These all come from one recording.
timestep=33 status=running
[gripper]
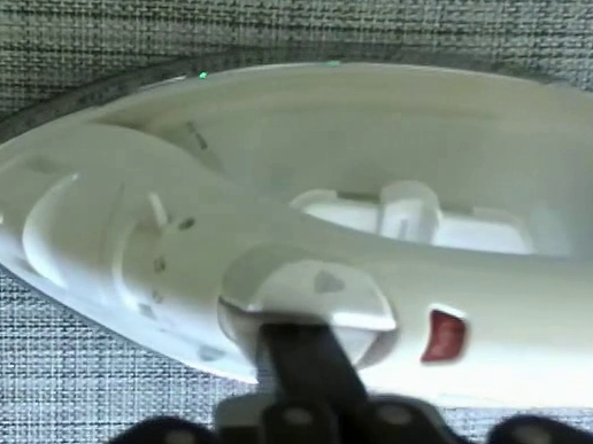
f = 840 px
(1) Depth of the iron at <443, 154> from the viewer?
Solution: Around 263 millimetres
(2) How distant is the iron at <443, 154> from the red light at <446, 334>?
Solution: Around 95 millimetres
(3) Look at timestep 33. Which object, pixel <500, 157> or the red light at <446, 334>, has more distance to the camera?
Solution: Pixel <500, 157>
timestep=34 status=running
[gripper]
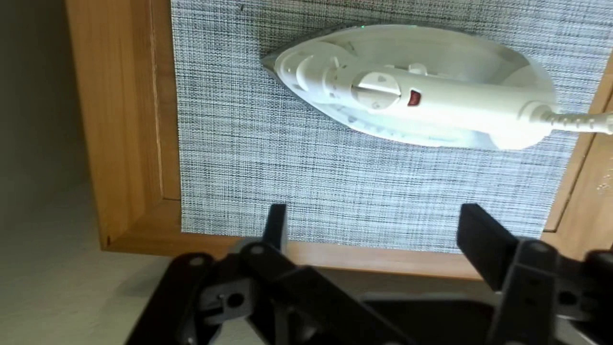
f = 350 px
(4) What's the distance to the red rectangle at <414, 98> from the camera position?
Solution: Around 246 millimetres
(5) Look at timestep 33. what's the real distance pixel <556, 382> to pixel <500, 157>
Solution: Around 93 millimetres
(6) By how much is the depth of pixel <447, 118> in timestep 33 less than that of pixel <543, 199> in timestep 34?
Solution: 152 millimetres
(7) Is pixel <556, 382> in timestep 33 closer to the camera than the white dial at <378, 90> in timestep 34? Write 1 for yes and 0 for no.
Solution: 1
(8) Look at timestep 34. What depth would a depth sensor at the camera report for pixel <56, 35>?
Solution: Around 592 millimetres
